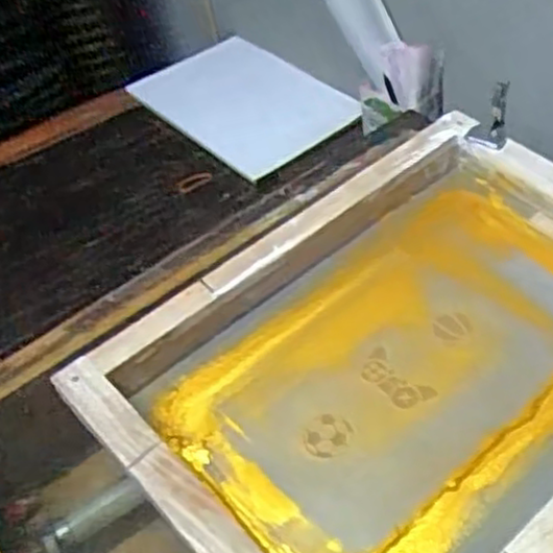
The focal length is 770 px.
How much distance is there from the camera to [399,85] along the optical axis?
935mm

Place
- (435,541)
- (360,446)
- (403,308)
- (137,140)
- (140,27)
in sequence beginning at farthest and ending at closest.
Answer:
(140,27) > (137,140) > (403,308) > (360,446) > (435,541)

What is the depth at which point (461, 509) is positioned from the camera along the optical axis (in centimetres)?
52.0

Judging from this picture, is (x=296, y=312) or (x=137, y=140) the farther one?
(x=137, y=140)

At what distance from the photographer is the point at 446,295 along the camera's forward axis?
639mm

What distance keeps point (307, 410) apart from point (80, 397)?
0.546 ft

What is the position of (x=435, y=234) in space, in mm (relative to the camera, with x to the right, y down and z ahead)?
(145, -38, 691)

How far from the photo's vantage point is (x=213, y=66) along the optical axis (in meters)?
1.240

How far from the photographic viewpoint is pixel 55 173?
1.096 m

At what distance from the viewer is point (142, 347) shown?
626 mm

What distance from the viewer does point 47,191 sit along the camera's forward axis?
1.086 metres

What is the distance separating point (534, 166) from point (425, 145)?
10.6 cm

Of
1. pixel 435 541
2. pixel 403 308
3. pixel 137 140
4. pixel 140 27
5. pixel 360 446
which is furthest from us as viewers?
pixel 140 27

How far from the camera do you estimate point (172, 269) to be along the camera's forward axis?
72.7cm

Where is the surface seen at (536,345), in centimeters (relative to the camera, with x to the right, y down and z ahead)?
(20.9, 5.6, 60.0)

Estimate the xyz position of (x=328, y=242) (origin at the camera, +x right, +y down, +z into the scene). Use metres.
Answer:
(0.047, -0.030, 0.689)

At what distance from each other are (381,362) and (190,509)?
185 millimetres

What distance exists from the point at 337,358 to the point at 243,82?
0.713 meters

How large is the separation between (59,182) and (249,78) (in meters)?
0.334

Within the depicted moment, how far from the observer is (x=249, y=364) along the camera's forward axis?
0.629m

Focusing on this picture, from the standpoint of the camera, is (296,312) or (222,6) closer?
(296,312)

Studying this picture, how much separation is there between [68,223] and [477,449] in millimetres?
676

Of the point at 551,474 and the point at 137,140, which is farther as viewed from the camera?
the point at 137,140
